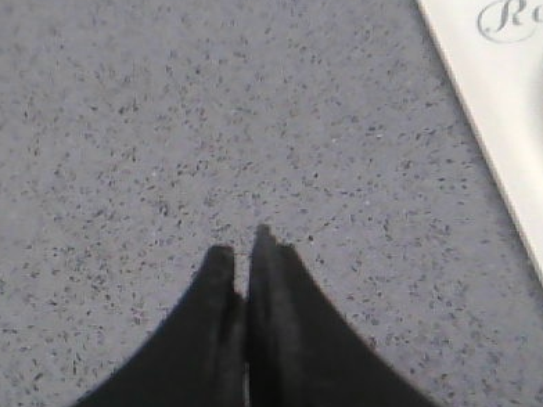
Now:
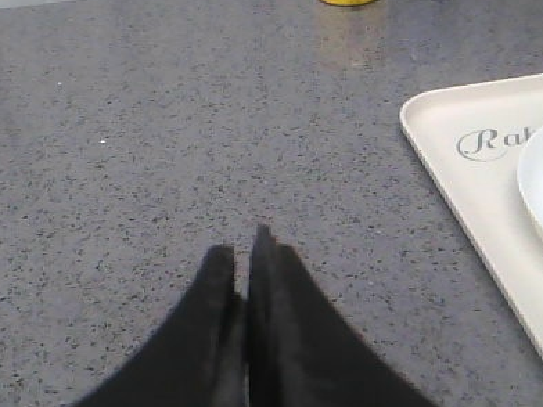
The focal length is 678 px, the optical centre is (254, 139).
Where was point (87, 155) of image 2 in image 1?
[40, 15]
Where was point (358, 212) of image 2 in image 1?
[356, 108]
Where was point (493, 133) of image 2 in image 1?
[521, 3]
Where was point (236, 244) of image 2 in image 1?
[216, 146]
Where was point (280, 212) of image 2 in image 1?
[267, 105]
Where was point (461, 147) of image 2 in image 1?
[482, 22]
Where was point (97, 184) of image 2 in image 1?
[53, 57]
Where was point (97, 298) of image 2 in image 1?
[58, 212]
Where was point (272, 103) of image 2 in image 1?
out of view
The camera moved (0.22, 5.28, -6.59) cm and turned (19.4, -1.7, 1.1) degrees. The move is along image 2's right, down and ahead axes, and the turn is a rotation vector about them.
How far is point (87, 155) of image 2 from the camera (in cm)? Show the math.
In image 1: (40, 15)
Lens distortion: small
With the camera's turn undone = (40, 15) rotated by (-19.4, 1.7, -1.1) degrees = (63, 251)
Parallax in y = 251 - 155 = 96 px
Pixels from centre = 251 - 139 = 112 px
Depth = (focal length * move down - pixels from centre * move ahead) / parallax = (678 * 5.28 - 112 * (-6.59)) / 96 = (3579.84 - (-738.08)) / 96 = 4317.92 / 96 = 45.0 cm
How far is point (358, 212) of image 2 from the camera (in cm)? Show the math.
In image 1: (356, 108)
Lens distortion: small
With the camera's turn undone = (356, 108) rotated by (-19.4, 1.7, -1.1) degrees = (383, 342)
Parallax in y = 342 - 212 = 130 px
Pixels from centre = 342 - 139 = 203 px
Depth = (focal length * move down - pixels from centre * move ahead) / parallax = (678 * 5.28 - 203 * (-6.59)) / 130 = (3579.84 - (-1337.77)) / 130 = 4917.61 / 130 = 37.8 cm
